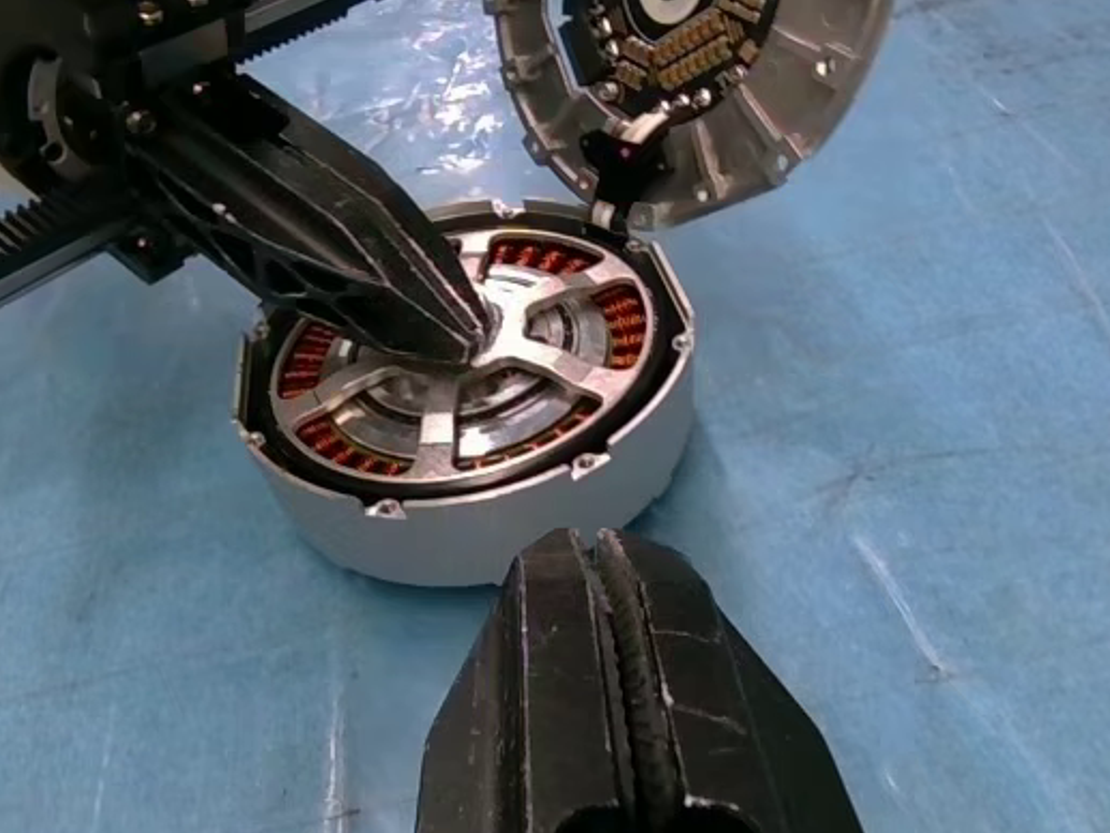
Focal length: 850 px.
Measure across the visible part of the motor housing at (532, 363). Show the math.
True size ≈ 8.7 cm
Edges: (293, 519), (672, 274)
Size in pixels = sqrt((672 - 293)^2 + (519 - 274)^2) = 451 px
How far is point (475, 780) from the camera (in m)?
0.065
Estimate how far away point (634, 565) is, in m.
0.083
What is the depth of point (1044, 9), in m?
0.288
